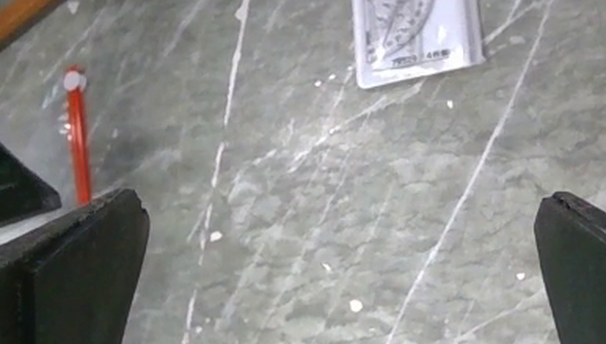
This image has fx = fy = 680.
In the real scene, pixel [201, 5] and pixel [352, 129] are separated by 0.170 metres, point to point.
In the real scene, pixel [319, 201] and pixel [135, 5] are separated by 0.241 metres, point to point.
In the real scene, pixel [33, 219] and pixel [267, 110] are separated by 0.196 metres, point to point.
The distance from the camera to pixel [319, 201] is 0.431 metres.
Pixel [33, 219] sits 0.520 metres from the camera.
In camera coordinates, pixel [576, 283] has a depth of 0.117 metres.
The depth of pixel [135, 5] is 0.550 metres.
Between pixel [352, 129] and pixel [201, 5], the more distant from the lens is pixel [201, 5].
